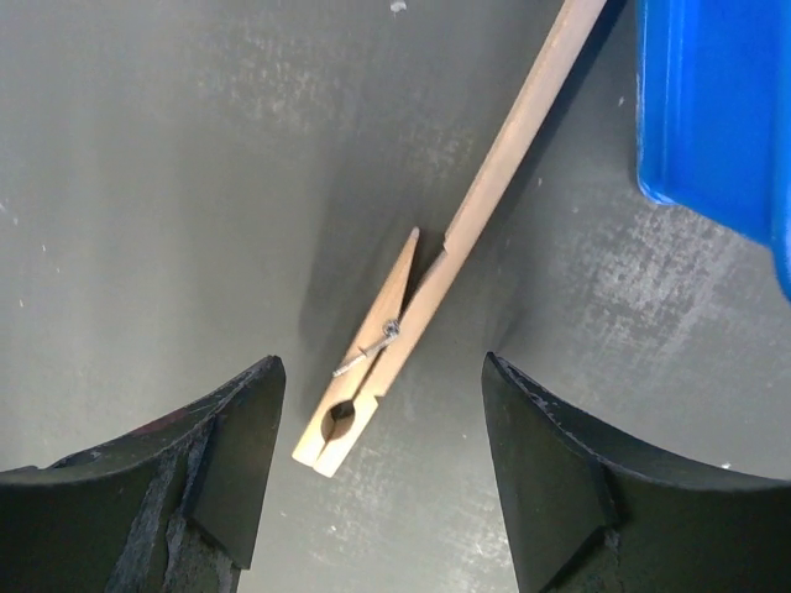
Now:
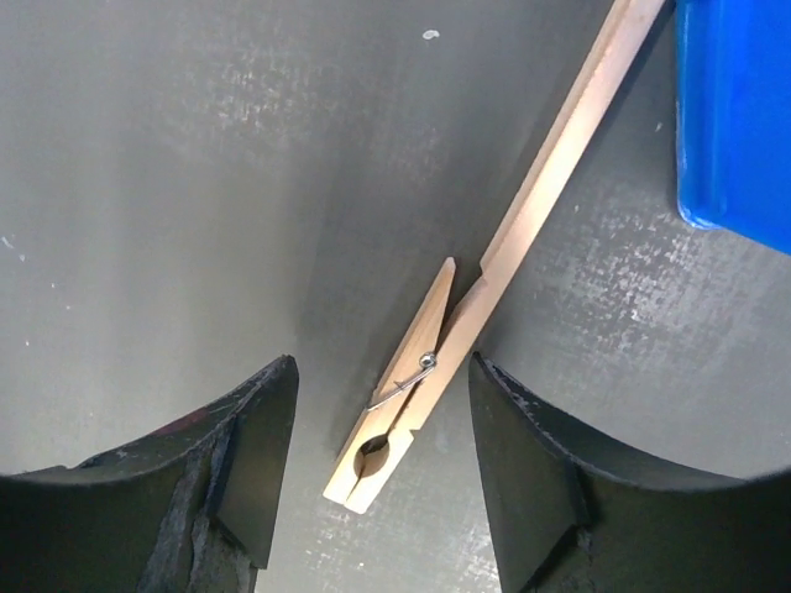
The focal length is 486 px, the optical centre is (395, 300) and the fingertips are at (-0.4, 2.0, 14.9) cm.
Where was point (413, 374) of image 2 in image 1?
[377, 341]
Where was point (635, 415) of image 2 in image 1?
[598, 391]
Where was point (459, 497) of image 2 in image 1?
[426, 465]
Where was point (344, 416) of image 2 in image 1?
[315, 382]
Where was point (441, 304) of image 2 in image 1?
[404, 272]
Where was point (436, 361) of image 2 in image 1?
[399, 328]
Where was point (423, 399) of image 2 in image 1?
[387, 366]
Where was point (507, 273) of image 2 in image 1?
[467, 244]
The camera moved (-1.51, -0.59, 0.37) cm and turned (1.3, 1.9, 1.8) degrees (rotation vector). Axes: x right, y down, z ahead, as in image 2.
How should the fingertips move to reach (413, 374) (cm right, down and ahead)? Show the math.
Match in image 1: (377, 341)
Lens distortion: small
Corrected for the turn = (377, 341) rotated by (-1.3, -1.9, -1.8) degrees = (362, 353)
Shift in x = 362 - 413 = -51 px
Pixels from centre = 362 - 395 = -33 px
Depth = (focal length * move right - pixels from centre * move ahead) / shift = (486 * (-1.51) - (-33) * 0.37) / (-51) = (-733.86 - (-12.21)) / (-51) = -721.65 / (-51) = 14.2 cm
Right of the camera = (x - centre x) * depth / focal length = (413 - 395) * 14.2 / 486 = 0.5 cm
Down from the camera = (y - centre y) * depth / focal length = (374 - 300) * 14.2 / 486 = 2.2 cm
From the fingertips = (right, down, depth) - fingertips = (0.5, 2.2, 14.2) - (-0.4, 2.0, 14.9) = (0.9, 0.2, -0.7) cm
Would closing now pinch that exact spot? yes
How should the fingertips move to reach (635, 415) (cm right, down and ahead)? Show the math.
Match in image 1: (598, 391)
Lens distortion: small
Corrected for the turn = (598, 391) rotated by (-1.3, -1.9, -1.8) degrees = (583, 395)
Shift in x = 583 - 635 = -52 px
Pixels from centre = 583 - 395 = 188 px
Depth = (focal length * move right - pixels from centre * move ahead) / shift = (486 * (-1.51) - 188 * 0.37) / (-52) = (-733.86 - 69.56) / (-52) = -803.42 / (-52) = 15.5 cm
Right of the camera = (x - centre x) * depth / focal length = (635 - 395) * 15.5 / 486 = 7.7 cm
Down from the camera = (y - centre y) * depth / focal length = (415 - 300) * 15.5 / 486 = 3.7 cm
From the fingertips = (right, down, depth) - fingertips = (7.7, 3.7, 15.5) - (-0.4, 2.0, 14.9) = (8.1, 1.7, 0.6) cm
Would closing now pinch that exact spot? no
